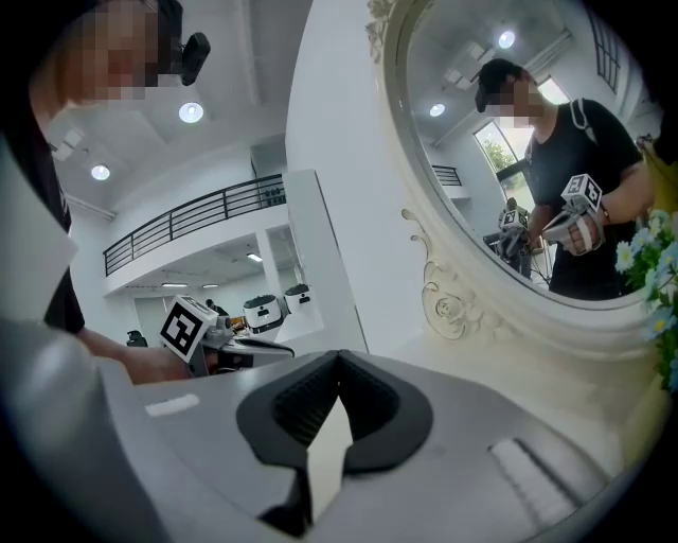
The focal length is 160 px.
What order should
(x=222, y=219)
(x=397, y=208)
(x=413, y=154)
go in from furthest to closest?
(x=222, y=219) > (x=397, y=208) > (x=413, y=154)

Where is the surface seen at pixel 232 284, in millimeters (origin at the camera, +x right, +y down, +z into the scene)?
(-3719, 481, 5016)

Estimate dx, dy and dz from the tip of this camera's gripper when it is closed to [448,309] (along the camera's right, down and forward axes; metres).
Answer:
(0.221, 0.021, 0.163)

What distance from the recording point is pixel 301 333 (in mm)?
1081

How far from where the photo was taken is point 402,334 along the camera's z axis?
1.813 feet

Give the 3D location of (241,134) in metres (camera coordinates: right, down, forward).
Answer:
(-2.569, -3.620, 3.051)

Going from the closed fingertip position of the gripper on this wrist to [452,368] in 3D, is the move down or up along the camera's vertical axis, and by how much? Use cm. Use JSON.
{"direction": "down", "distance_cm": 12.9}

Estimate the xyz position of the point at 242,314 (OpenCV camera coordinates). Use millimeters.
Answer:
(-3330, 1502, 4949)

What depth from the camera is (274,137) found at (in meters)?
3.460

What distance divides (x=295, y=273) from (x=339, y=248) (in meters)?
3.793

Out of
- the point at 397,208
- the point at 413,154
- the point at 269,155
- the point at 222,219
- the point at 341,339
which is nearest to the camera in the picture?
the point at 413,154

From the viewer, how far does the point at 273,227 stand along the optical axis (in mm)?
3108

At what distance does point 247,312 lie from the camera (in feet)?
7.189

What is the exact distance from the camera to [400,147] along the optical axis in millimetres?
268

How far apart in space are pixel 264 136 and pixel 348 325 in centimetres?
506.3

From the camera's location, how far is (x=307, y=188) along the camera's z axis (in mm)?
1102

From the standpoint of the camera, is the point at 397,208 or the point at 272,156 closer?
the point at 397,208

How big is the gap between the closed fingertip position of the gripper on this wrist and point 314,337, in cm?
103.1

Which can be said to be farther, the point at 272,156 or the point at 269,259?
the point at 272,156

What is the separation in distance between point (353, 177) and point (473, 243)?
0.498 meters

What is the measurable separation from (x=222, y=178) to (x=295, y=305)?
3611 millimetres

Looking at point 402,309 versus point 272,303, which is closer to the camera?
point 402,309

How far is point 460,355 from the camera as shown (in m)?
0.254

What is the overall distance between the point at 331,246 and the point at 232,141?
186.46 inches

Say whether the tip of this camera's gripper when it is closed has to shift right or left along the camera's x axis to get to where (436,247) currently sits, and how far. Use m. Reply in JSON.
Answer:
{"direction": "right", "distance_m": 0.198}

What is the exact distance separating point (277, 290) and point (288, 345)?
2.151 metres

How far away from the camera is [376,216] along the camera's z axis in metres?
0.503
